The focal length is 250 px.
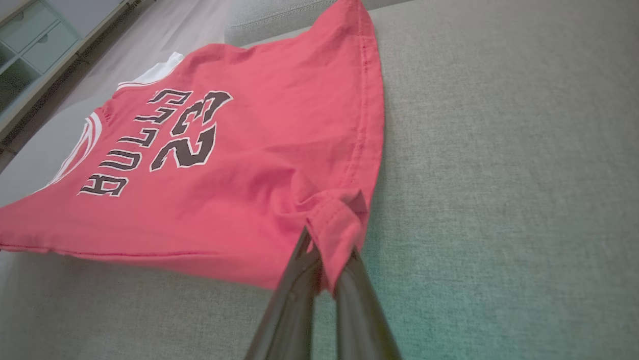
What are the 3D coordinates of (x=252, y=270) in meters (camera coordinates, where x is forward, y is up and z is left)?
(0.134, -0.050, 0.037)

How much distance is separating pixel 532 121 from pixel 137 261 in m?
0.270

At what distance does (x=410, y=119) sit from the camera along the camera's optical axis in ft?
0.617

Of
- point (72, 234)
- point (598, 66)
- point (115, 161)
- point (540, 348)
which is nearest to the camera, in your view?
point (540, 348)

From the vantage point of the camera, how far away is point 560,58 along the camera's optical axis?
0.184 metres

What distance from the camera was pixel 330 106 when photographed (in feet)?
0.662

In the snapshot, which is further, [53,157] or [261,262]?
[53,157]

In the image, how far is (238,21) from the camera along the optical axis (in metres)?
0.548

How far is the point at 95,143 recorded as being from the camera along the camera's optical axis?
11.74 inches

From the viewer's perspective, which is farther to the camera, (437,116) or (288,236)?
(437,116)

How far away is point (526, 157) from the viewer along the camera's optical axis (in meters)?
0.149

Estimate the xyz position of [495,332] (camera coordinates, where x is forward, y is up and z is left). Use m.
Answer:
(0.111, -0.073, -0.084)

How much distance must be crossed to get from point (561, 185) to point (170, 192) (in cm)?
25.6

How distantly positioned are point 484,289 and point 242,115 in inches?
8.40

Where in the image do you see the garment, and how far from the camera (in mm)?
(250,174), 169 mm

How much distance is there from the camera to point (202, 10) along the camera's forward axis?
1.851m

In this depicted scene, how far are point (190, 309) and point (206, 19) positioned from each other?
2032 mm

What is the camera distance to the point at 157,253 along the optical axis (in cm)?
15.3
